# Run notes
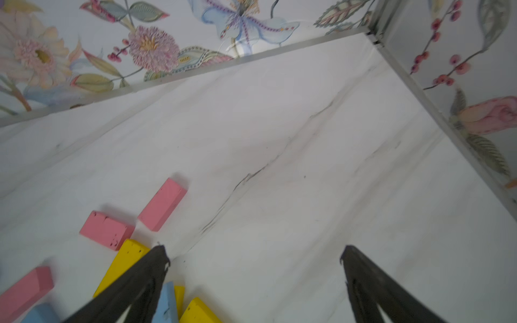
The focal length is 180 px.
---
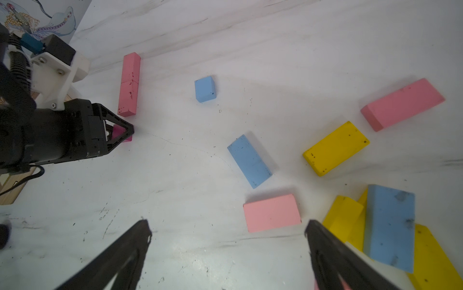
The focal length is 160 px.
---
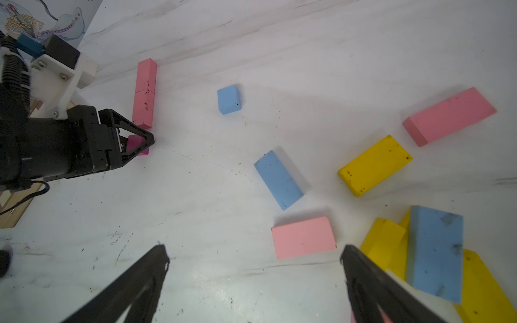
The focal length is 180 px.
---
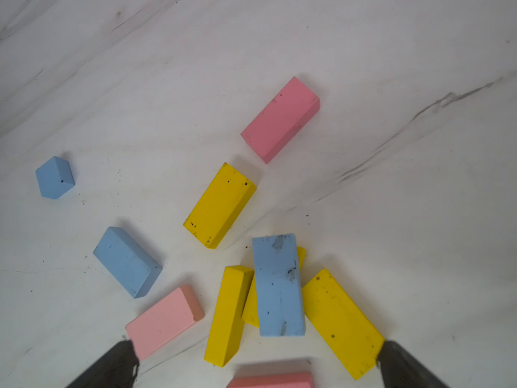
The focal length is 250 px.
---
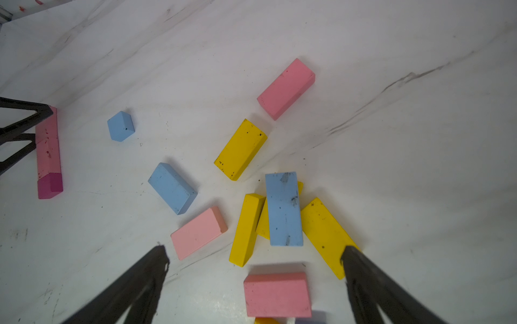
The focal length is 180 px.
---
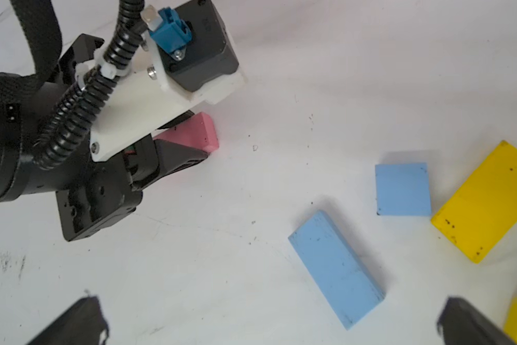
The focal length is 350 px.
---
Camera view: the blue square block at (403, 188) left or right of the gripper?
Right.
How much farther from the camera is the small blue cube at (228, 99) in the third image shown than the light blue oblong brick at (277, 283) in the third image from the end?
8.8cm.
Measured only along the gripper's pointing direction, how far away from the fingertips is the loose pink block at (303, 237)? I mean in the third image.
6.8cm.
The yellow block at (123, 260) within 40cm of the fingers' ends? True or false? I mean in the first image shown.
True.
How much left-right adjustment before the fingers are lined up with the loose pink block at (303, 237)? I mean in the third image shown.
Right: 5.1cm.
